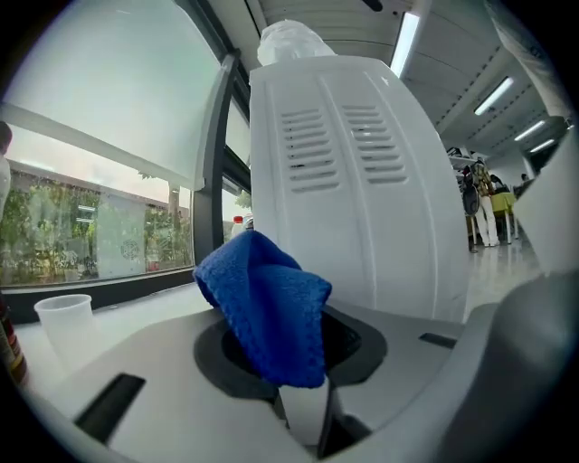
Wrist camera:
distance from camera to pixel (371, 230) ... 120 mm
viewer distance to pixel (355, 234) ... 122 mm
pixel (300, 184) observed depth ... 135 mm
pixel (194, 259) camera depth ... 532 mm
